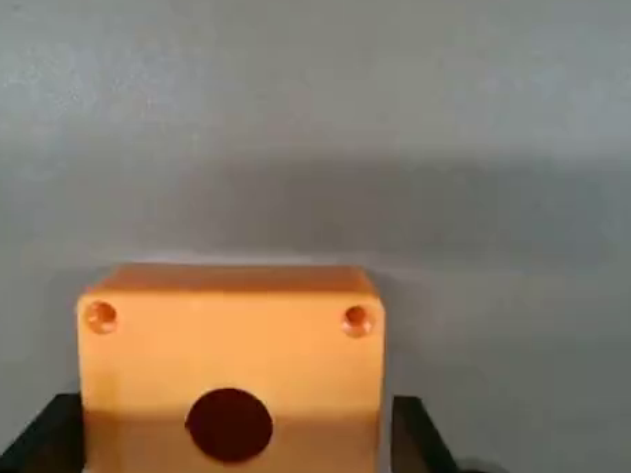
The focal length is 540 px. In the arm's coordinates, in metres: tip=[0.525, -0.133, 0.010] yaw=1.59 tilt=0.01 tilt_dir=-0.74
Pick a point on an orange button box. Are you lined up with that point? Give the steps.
Orange button box: pixel (229, 410)
Where the gripper would land: (241, 404)
Error right in the image ≈ -0.002 m
Error up in the image ≈ 0.008 m
Image right, in the arm's axes = (cos(yaw), sin(yaw)) = (cos(1.59), sin(1.59)) = (-0.019, 1.000)
Image up, in the arm's axes = (-sin(yaw), cos(yaw)) = (-1.000, -0.019)
Move = error right × image right + error up × image up = -0.002 × (-0.019, 1.000) + 0.008 × (-1.000, -0.019) = (-0.008, -0.002) m
Goal = tip + move = (0.525, -0.133) + (-0.008, -0.002) = (0.517, -0.135) m
Length of the move = √((-0.008)² + (-0.002)²) = 0.008 m
Lined up (within 0.02 m)? 0.008 < 0.02, so yes
